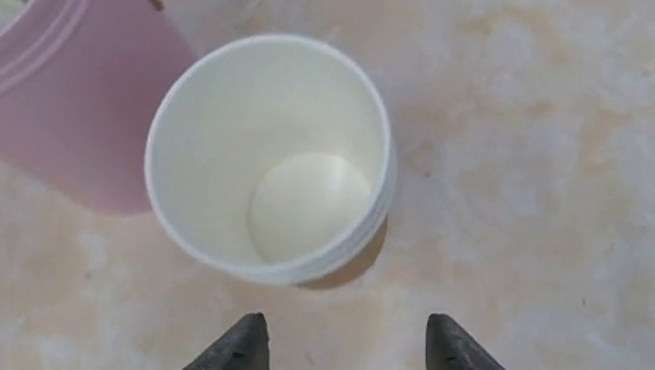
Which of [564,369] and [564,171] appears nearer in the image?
[564,369]

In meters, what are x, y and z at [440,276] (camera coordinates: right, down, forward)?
(0.056, 0.046, 0.333)

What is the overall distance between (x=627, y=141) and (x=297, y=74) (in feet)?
0.59

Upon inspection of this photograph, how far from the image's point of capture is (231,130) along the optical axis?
0.29 metres

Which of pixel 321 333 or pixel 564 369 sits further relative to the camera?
pixel 321 333

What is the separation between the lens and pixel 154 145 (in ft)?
0.83

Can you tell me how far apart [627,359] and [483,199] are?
10.3 centimetres

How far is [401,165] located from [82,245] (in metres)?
0.18

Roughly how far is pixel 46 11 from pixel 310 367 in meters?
0.20

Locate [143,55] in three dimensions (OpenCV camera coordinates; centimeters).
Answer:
(-7.7, -5.4, 29.5)

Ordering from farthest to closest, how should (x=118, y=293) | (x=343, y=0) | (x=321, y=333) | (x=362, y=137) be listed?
(x=343, y=0) → (x=118, y=293) → (x=321, y=333) → (x=362, y=137)

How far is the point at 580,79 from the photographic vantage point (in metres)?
0.35

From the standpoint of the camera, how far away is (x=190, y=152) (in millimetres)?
273

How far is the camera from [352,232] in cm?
23.4

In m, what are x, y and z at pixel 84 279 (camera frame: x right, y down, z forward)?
(-0.130, 0.051, 0.368)

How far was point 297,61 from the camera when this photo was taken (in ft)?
0.85

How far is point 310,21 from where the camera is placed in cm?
39.4

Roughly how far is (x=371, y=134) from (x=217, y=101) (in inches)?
2.43

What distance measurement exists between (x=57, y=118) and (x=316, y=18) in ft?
0.56

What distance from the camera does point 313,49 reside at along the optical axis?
25.1 cm

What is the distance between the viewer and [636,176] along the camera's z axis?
33.2 cm

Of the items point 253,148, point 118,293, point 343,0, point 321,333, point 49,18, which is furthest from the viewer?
point 343,0

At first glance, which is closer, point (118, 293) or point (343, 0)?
point (118, 293)
